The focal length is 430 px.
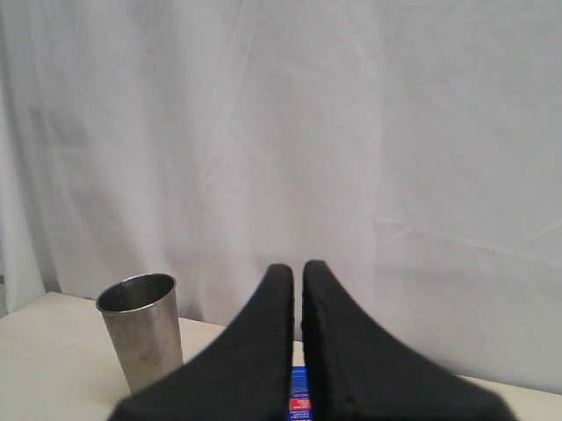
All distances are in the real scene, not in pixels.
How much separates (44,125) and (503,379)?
75.2 cm

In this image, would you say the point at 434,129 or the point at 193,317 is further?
the point at 193,317

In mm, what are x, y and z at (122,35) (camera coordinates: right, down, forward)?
(-213, -214, 591)

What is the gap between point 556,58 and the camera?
397 millimetres

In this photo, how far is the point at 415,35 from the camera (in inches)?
17.30

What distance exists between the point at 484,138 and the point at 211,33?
1.103ft

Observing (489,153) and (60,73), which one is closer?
(489,153)

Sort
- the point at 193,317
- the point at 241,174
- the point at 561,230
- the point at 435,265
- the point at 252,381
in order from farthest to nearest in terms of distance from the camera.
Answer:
the point at 193,317 → the point at 241,174 → the point at 435,265 → the point at 561,230 → the point at 252,381

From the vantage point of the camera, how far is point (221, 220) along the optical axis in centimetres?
62.3

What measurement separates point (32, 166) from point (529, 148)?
74.7cm

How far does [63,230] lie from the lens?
2.562 ft

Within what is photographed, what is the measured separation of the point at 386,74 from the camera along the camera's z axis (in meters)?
0.46

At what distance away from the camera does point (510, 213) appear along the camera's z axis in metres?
0.46

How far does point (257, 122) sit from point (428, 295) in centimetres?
29.8

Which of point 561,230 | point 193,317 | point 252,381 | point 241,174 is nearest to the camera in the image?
point 252,381

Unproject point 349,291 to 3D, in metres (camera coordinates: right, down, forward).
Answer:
(0.092, 0.129, 0.569)

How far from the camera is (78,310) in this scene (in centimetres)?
76.7

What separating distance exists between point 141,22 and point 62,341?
0.49m

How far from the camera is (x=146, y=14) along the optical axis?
22.23 inches

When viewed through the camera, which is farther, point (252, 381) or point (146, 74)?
point (146, 74)

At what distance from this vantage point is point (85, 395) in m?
0.55

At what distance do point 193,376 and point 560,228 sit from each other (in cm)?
48.0

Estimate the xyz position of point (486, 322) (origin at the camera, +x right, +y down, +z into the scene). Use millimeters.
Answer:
(238, 149, 505)
